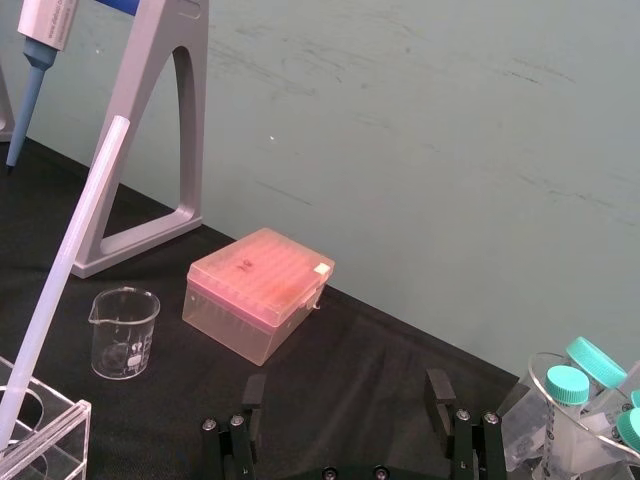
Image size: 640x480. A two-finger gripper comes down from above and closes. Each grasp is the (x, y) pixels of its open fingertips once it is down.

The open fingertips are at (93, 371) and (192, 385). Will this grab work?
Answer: No

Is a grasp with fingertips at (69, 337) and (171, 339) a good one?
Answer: Yes

